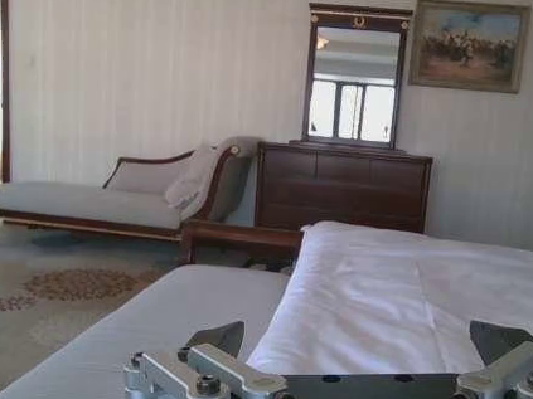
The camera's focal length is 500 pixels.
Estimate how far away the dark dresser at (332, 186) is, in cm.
333.9
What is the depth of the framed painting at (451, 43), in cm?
361.9
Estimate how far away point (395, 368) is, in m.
0.76
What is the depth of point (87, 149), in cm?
389.7
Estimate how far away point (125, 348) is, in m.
1.12
